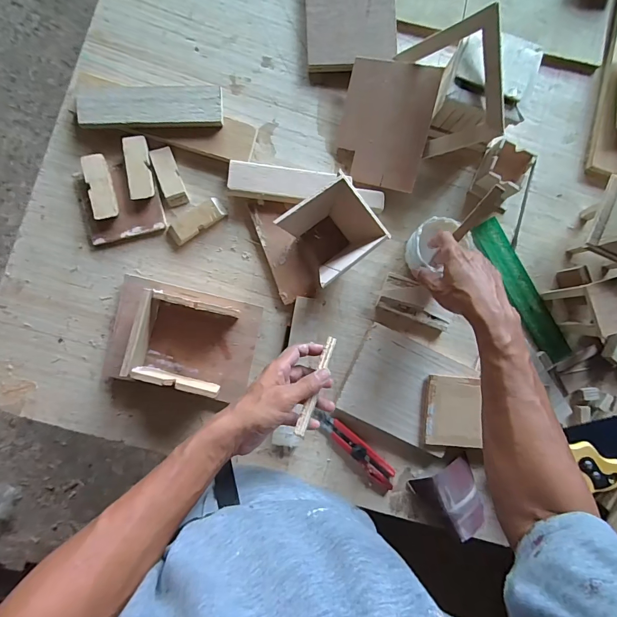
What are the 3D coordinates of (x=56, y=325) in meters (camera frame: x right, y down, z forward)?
(-0.368, 0.025, 0.537)

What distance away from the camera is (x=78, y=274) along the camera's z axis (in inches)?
21.45

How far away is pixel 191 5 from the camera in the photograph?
57.8 centimetres

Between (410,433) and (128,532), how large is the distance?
1.292ft

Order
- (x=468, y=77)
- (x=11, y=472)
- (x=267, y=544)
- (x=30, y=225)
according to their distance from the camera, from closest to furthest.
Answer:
(x=267, y=544), (x=468, y=77), (x=30, y=225), (x=11, y=472)

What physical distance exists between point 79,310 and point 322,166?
42.8cm

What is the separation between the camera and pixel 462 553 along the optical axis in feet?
2.753

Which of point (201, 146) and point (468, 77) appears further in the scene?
point (201, 146)

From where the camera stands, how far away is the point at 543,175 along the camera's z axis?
2.003 ft

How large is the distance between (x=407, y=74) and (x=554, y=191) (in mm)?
311

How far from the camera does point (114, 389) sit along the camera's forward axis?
542mm

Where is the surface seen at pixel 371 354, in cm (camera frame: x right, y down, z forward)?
(9.6, 7.0, 56.0)

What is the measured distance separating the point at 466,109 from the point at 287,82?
27.5 cm

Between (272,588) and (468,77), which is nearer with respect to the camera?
(272,588)

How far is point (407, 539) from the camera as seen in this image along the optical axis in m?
0.888

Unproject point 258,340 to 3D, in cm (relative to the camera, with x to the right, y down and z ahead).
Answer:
(-7.6, 4.9, 56.4)

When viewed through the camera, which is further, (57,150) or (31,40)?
(31,40)

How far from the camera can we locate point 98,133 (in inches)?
21.34

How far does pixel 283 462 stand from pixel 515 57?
656 millimetres

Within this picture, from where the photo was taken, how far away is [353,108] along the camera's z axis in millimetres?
565

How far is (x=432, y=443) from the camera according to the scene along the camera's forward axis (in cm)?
54.9

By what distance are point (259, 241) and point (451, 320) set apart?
0.324m

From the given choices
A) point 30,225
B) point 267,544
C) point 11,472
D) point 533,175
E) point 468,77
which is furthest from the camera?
point 11,472
